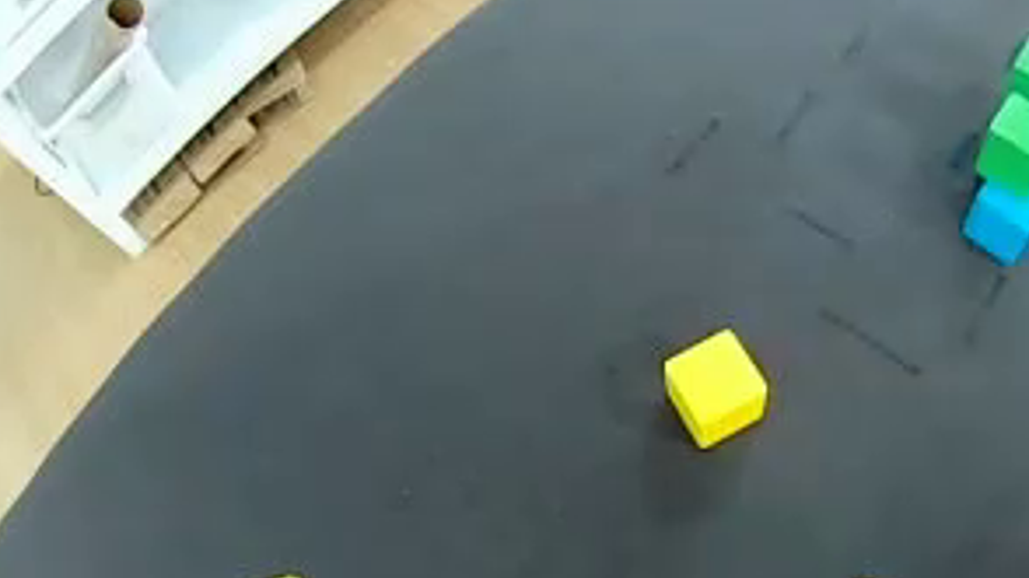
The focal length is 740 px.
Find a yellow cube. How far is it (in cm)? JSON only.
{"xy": [715, 380], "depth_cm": 27.7}
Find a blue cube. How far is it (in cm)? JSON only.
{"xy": [1002, 222], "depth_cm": 28.6}
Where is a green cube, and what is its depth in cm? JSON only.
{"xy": [1023, 134], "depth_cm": 26.4}
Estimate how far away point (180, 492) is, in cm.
33.3
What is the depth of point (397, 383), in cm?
33.6
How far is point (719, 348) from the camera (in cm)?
28.4
